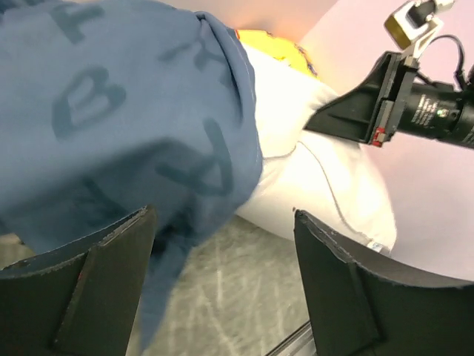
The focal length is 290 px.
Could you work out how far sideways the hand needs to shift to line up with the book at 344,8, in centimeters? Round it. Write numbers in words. not visible
